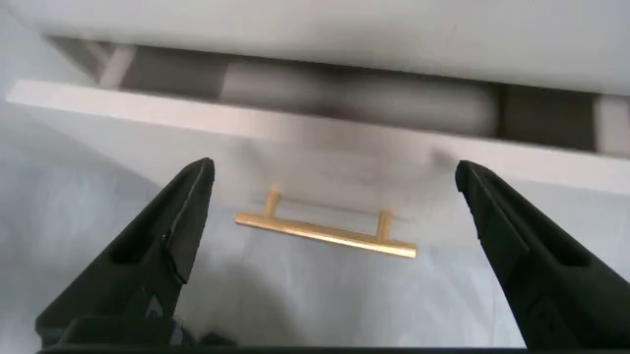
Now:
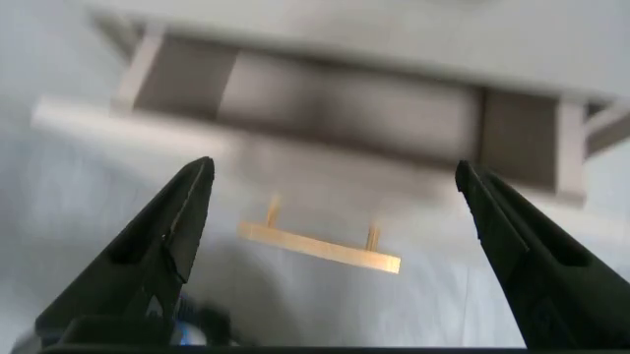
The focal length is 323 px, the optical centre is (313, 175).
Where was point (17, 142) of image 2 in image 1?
[27, 168]
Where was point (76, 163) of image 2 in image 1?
[82, 187]
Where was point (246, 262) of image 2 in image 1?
[254, 283]
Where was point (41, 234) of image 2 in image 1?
[50, 260]
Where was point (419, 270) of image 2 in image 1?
[439, 288]
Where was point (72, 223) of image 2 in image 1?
[79, 248]
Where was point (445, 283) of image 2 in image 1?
[468, 302]
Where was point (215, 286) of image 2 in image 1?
[222, 310]
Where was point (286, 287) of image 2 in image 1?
[297, 310]
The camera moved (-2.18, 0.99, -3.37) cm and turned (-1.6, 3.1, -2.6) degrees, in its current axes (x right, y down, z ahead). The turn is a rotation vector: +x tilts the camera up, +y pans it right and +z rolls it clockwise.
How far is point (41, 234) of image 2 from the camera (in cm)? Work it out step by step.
Match in image 1: (50, 260)
Lens distortion: small
Corrected for the turn = (50, 260) rotated by (1.6, -3.1, 2.6) degrees = (18, 241)
Disparity in x = 18 - 41 = -23 px
Pixels from centre = 18 - 313 = -295 px
Depth = (focal length * move right - pixels from centre * move ahead) / disparity = (323 * (-2.18) - (-295) * (-3.37)) / (-23) = (-704.14 - 994.15) / (-23) = -1698.29 / (-23) = 73.8 cm
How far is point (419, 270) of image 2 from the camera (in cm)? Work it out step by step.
Match in image 1: (439, 288)
Lens distortion: small
Corrected for the turn = (439, 288) rotated by (1.6, -3.1, 2.6) degrees = (413, 281)
Disparity in y = 281 - 270 = 11 px
Pixels from centre = 281 - 175 = 106 px
Depth = (focal length * move down - pixels from centre * move ahead) / disparity = (323 * 0.99 - 106 * (-3.37)) / 11 = (319.77 - (-357.22)) / 11 = 676.99 / 11 = 61.5 cm
